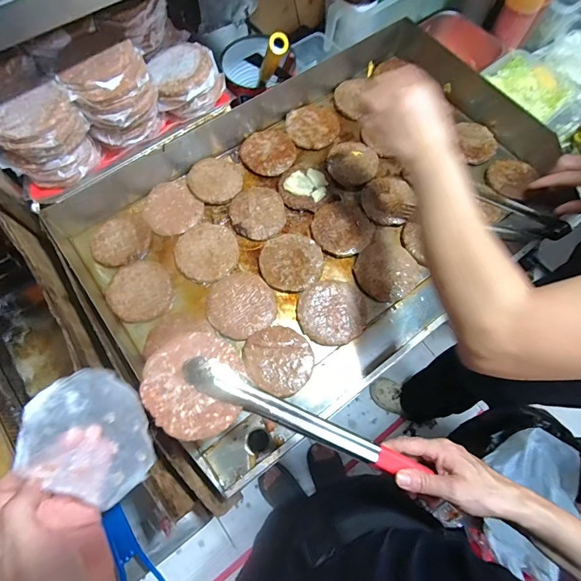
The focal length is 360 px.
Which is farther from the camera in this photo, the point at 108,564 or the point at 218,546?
the point at 218,546

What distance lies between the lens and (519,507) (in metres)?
0.348

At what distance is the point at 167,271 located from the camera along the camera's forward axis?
566 millimetres

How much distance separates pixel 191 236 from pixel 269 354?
228mm

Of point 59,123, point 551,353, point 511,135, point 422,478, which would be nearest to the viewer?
point 551,353

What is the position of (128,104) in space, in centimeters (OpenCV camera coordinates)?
(-21.4, -24.5, 48.0)

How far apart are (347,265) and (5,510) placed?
47.8cm

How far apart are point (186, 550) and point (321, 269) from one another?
108.9 centimetres

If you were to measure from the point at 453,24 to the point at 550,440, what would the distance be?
94.7 centimetres

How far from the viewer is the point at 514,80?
0.760 metres

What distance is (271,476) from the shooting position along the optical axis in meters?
1.206

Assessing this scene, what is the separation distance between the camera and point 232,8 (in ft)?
2.267

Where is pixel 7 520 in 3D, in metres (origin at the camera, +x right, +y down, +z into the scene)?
(-0.197, 0.160, 0.253)

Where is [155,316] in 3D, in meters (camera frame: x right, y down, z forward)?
(-0.200, 0.039, 0.540)

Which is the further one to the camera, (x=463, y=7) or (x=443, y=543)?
(x=463, y=7)

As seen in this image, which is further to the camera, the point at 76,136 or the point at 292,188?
the point at 292,188

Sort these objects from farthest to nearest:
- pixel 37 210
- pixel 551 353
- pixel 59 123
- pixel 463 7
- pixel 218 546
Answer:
pixel 218 546 > pixel 463 7 > pixel 37 210 > pixel 59 123 > pixel 551 353

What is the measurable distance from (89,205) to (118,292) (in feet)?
0.541

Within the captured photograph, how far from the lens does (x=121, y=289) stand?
55.1cm

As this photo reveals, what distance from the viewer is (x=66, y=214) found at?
58.4 cm

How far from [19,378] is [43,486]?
0.480 m

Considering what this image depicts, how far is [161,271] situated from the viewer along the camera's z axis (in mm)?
564

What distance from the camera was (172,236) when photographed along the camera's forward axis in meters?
0.593
